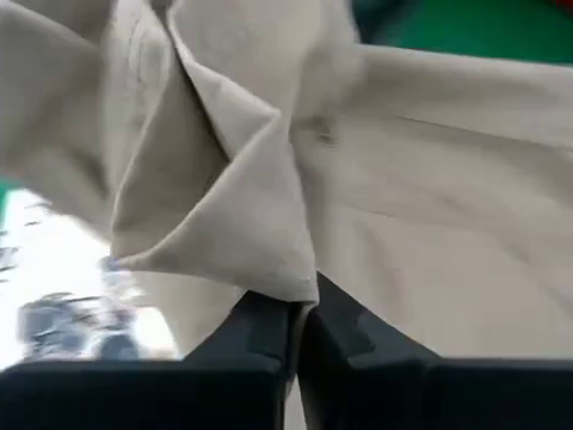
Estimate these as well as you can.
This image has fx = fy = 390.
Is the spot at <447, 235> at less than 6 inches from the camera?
no
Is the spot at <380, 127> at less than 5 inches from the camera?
no
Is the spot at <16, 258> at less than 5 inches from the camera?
no
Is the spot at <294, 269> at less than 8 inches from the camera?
yes
